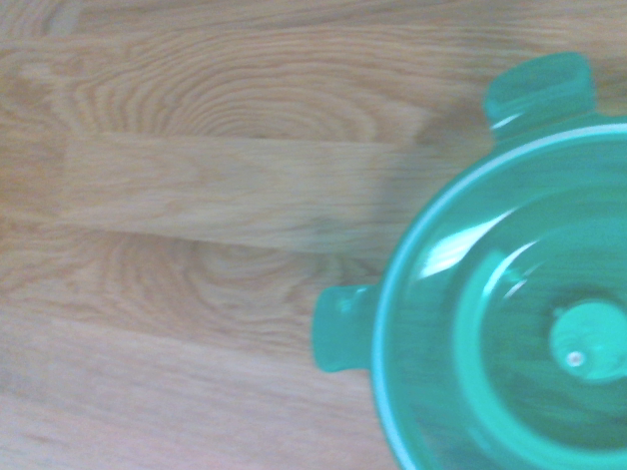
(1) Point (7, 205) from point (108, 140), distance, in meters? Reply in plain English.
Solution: Estimated: 0.079 m.
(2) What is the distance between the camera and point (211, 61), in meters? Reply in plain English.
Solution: That's 0.297 m.
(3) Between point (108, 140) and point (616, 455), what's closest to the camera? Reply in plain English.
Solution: Closer: point (616, 455)
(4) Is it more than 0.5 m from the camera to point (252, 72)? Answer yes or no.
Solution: no
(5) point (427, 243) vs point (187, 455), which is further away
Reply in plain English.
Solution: Point (187, 455) is deeper.
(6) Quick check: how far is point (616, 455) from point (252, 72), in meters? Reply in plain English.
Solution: 0.222 m or so.
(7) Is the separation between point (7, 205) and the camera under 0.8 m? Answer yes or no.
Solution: yes
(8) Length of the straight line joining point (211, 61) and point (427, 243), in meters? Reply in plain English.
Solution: The distance is about 0.143 m.
